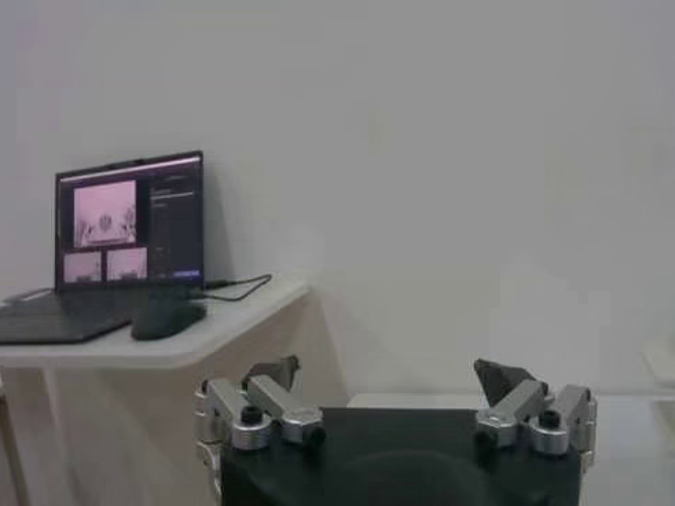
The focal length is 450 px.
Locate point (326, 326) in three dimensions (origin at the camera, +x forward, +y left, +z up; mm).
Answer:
(820, 18, -132)

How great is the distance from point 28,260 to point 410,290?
0.872m

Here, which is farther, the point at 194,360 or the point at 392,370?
the point at 392,370

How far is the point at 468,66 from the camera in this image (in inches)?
26.57

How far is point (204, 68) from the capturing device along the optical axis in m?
0.838

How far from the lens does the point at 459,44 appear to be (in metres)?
0.675

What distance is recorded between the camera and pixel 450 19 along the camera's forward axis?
2.215 feet

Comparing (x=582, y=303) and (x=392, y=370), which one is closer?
(x=582, y=303)

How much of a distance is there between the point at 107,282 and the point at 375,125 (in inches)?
23.02

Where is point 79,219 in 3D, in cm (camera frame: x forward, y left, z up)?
(92.7, 50.8, 6.6)

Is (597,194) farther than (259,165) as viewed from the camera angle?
No

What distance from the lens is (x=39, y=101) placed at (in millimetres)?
985

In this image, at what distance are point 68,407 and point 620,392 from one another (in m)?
1.149

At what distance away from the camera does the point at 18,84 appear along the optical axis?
99.8cm

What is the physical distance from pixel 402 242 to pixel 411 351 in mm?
188

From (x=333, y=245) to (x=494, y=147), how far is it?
0.310 metres

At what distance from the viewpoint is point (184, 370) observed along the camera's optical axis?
947 mm

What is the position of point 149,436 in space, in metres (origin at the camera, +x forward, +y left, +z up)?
(1.009, 0.408, -0.399)

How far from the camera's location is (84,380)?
1.054 meters

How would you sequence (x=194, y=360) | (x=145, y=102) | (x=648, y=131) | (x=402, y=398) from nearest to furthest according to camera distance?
(x=194, y=360) → (x=648, y=131) → (x=402, y=398) → (x=145, y=102)

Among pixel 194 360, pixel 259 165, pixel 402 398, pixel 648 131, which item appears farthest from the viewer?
pixel 259 165

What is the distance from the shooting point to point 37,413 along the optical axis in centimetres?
88.4

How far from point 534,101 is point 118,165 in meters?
0.753
